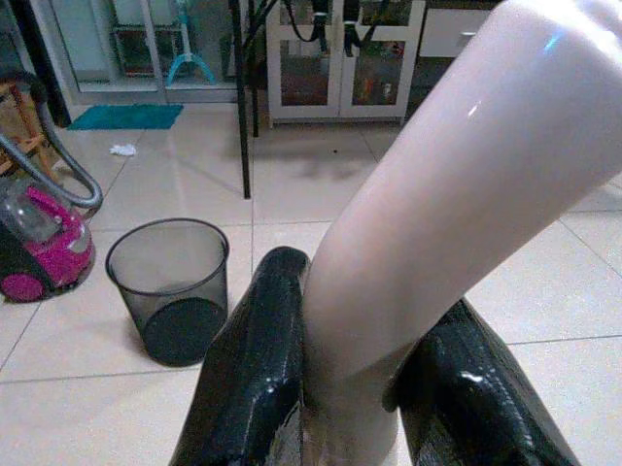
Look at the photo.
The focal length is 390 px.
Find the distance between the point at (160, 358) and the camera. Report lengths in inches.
32.2 in
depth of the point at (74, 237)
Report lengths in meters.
0.975 m
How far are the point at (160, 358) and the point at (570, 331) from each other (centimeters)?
91.8 cm
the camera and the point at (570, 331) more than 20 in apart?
yes
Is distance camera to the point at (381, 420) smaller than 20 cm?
yes
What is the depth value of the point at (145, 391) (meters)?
0.781 m
